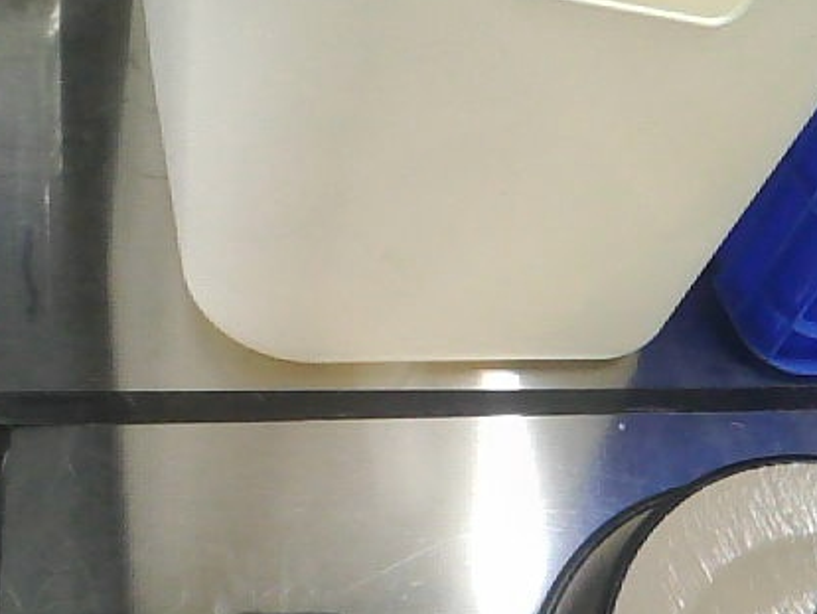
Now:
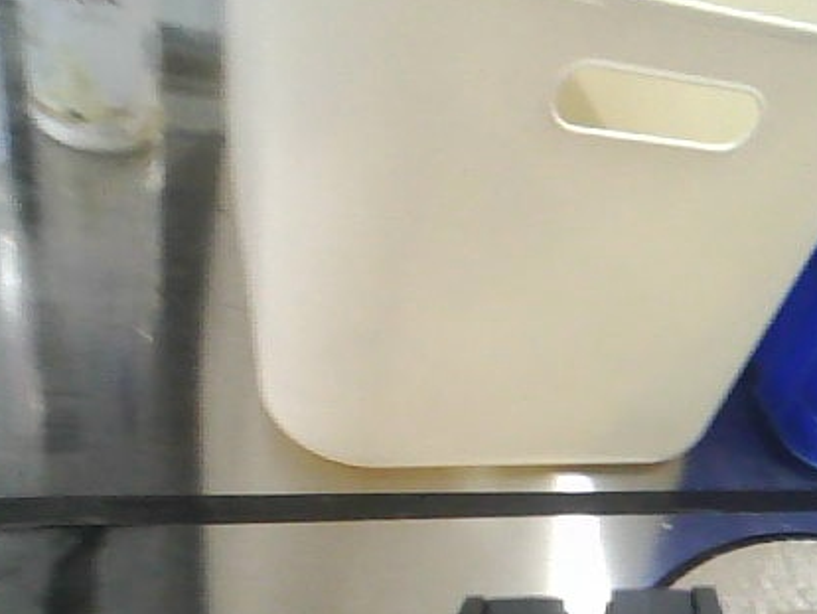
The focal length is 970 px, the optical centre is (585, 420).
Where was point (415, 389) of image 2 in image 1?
[356, 282]
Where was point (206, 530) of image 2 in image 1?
[124, 430]
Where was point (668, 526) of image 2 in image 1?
[621, 426]
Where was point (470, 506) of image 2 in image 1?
[415, 405]
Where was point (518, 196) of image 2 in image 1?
[477, 69]
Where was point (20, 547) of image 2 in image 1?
out of view
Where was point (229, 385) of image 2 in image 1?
[144, 265]
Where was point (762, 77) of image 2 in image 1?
out of view
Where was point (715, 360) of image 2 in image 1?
[681, 255]
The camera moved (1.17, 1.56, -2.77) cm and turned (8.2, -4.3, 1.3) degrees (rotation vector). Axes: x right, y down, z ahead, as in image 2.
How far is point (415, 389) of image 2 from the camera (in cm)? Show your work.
Match in image 1: (356, 282)
Lens distortion: small
With the camera's turn undone = (356, 282) rotated by (-8.2, 4.3, -1.3) degrees = (432, 427)
Shift in y = 427 − 389 = 38 px
Pixels from centre = 427 − 420 = 7 px
Depth = (focal length × move down − pixels from centre × move ahead) ÷ shift = (970 × 1.56 − 7 × (-2.77)) ÷ 38 = (1513.2 − (-19.39)) ÷ 38 = 1532.59 ÷ 38 = 40.3 cm
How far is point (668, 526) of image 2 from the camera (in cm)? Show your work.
Match in image 1: (621, 426)
Lens distortion: small
With the camera's turn undone = (621, 426) rotated by (-8.2, 4.3, -1.3) degrees = (697, 565)
Shift in y = 565 − 526 = 39 px
Pixels from centre = 565 − 420 = 145 px
Depth = (focal length × move down − pixels from centre × move ahead) ÷ shift = (970 × 1.56 − 145 × (-2.77)) ÷ 39 = (1513.2 − (-401.65)) ÷ 39 = 1914.85 ÷ 39 = 49.1 cm
